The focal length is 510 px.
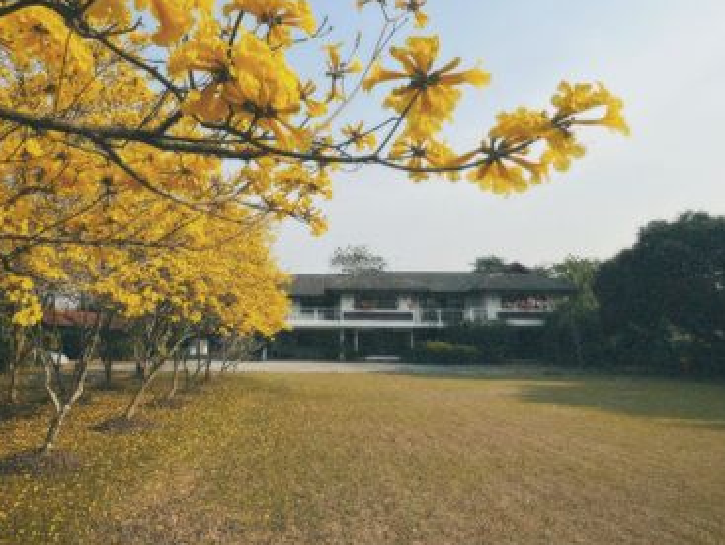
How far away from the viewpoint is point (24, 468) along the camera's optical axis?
274 inches

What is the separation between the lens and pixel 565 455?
923cm

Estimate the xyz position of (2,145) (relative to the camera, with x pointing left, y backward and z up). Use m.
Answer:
(2.00, -2.61, 0.71)

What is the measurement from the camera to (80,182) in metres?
2.06

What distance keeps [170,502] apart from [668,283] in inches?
1108

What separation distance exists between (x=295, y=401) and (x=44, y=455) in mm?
8043

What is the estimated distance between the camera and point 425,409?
13.8 metres

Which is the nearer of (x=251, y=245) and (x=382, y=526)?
(x=382, y=526)

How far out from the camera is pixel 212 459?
8325mm

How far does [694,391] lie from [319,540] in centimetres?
1923

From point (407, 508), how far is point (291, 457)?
284 cm

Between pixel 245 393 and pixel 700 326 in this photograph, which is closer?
pixel 245 393

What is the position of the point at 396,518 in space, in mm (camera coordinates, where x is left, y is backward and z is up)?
(-328, -5977, -2654)

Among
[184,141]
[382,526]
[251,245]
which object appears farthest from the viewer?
[251,245]

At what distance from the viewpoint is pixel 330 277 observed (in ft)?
132

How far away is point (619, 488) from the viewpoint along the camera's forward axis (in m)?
7.40

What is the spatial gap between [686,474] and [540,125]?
29.6 feet

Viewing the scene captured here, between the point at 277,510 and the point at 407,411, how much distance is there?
773 cm

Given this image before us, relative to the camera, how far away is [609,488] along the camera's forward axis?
291 inches

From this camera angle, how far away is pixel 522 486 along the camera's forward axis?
289 inches

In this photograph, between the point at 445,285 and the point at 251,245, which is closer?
the point at 251,245

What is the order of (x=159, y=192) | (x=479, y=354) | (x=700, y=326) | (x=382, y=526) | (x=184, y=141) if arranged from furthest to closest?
(x=479, y=354) > (x=700, y=326) > (x=382, y=526) > (x=159, y=192) > (x=184, y=141)

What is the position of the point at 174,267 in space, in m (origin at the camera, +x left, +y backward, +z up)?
(2.66, -6.98, 0.10)
